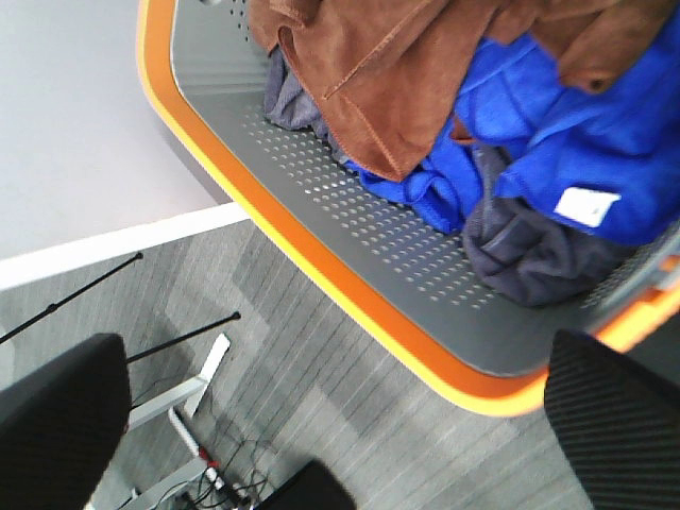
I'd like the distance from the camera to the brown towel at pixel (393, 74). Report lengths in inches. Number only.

14.1

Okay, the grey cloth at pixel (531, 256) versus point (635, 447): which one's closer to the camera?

point (635, 447)

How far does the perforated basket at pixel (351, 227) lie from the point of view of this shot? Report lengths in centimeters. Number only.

37.1

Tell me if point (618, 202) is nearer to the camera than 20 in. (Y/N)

Y.

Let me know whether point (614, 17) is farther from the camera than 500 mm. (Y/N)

N.

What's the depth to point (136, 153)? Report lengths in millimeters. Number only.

463

